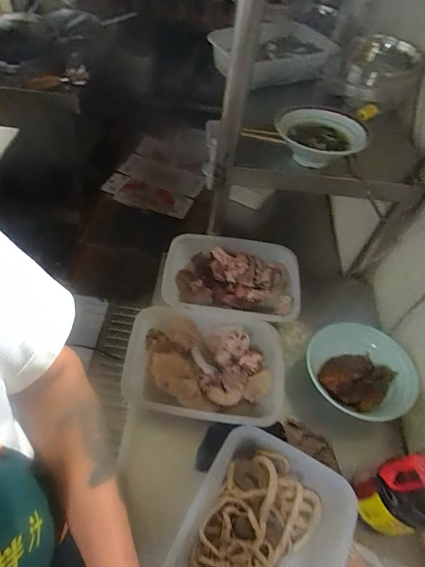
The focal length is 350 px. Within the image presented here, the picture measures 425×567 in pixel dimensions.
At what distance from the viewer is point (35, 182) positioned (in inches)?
71.81

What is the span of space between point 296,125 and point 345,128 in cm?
10.9

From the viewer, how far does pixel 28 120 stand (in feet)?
5.38

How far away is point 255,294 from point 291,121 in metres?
0.42

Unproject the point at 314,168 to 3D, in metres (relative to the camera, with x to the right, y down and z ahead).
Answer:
(0.224, -0.256, 0.882)

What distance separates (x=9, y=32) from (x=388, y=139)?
5.913 feet

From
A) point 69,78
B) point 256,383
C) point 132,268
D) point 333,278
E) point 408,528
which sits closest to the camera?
point 408,528

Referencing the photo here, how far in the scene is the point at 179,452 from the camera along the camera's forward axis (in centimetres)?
77.6

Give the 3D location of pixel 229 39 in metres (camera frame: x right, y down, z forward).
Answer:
(0.034, -0.681, 1.093)

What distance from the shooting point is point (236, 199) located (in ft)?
4.88

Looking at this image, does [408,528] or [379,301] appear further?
[379,301]

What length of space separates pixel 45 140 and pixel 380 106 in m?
1.42

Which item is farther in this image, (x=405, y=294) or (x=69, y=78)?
(x=69, y=78)

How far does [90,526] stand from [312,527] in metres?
0.49

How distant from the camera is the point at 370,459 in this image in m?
0.77

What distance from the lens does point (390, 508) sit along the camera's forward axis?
587 millimetres

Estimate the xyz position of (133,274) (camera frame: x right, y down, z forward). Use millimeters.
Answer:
(-455, -41, 1931)

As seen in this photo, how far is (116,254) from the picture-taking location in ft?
6.63

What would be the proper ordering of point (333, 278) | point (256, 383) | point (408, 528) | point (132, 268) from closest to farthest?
point (408, 528)
point (256, 383)
point (333, 278)
point (132, 268)

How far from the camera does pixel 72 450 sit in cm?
34.0

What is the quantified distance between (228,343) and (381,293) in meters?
0.42

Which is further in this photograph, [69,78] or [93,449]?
[69,78]

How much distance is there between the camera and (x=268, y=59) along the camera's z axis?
111.6 cm
